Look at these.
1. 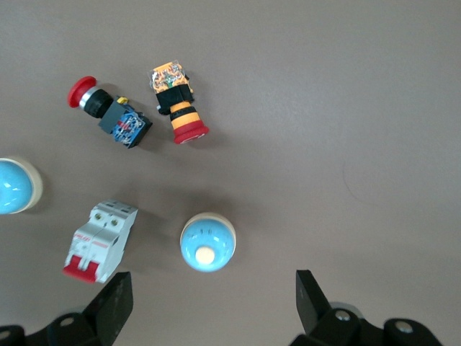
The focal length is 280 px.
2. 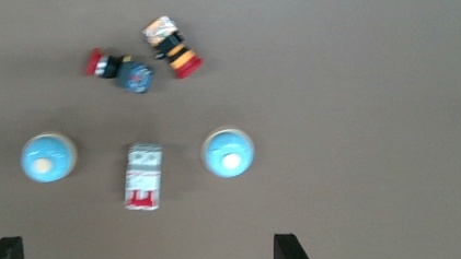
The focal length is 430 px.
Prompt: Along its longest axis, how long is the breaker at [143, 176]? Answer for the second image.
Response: Looks like 7.8 cm.

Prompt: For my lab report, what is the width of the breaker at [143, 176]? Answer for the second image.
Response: Somewhere near 4.2 cm.

